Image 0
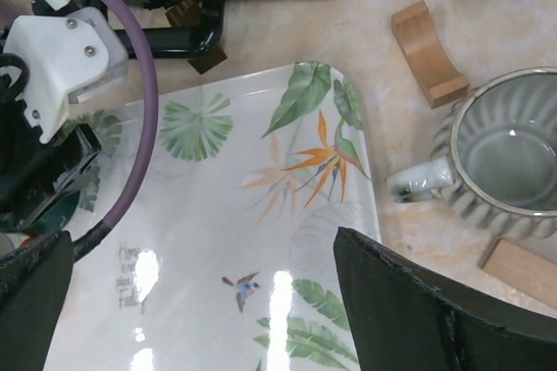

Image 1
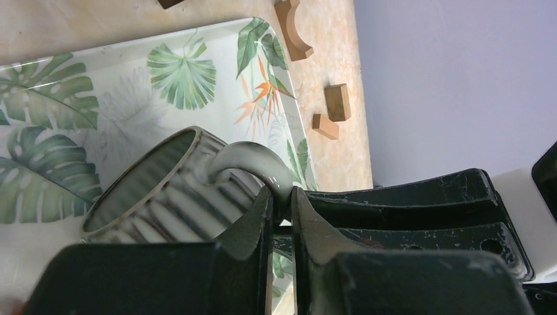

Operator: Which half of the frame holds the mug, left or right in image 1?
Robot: left
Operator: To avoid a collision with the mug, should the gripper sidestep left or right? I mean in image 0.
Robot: left
